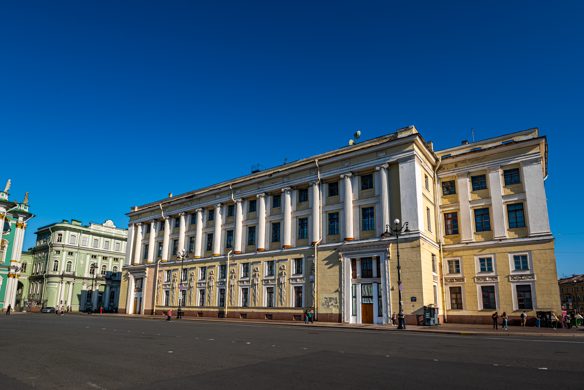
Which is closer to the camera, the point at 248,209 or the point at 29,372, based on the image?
the point at 29,372

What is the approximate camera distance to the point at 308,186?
39531 mm

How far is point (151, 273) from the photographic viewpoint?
2072 inches

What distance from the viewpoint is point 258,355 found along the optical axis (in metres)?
11.2

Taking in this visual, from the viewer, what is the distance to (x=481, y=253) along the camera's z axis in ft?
111

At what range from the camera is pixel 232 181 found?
4716 cm

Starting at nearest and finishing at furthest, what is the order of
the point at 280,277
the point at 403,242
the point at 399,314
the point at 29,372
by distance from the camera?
the point at 29,372 < the point at 399,314 < the point at 403,242 < the point at 280,277

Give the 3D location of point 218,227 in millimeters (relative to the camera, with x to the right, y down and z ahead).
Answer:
(-8716, 3915, 46125)

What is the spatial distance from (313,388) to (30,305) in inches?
3177

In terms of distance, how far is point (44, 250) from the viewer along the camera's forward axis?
7656cm

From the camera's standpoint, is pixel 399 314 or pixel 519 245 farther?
pixel 519 245

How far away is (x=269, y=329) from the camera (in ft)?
79.8

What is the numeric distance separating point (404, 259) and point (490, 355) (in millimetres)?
19954

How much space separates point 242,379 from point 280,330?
16.3 meters

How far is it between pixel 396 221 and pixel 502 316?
951cm

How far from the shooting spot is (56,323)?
2722 centimetres

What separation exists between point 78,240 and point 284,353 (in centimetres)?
7687

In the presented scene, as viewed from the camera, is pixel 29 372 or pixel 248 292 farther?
pixel 248 292

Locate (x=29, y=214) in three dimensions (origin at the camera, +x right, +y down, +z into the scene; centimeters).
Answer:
(-4239, 308, 6234)

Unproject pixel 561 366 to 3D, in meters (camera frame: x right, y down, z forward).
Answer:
(6.67, 4.24, 9.57)

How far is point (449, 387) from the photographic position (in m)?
7.25

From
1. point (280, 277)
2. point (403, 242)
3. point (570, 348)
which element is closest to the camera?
point (570, 348)

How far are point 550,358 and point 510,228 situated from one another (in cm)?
2513
